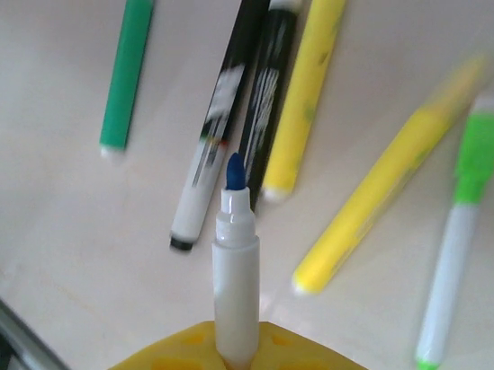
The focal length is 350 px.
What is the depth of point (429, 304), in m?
0.154
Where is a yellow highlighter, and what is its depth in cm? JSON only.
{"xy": [318, 39], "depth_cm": 15.9}
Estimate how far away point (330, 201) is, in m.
0.172
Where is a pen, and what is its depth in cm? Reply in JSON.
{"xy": [211, 153], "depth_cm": 18.7}
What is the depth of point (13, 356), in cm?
31.0
